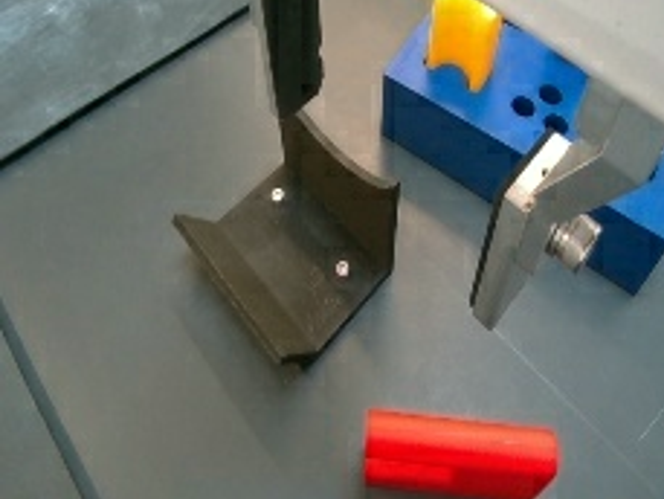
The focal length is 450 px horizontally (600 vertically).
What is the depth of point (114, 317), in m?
0.33
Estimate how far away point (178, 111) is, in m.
0.42
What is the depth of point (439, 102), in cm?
35.3
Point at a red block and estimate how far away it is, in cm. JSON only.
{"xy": [497, 462], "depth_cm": 23.4}
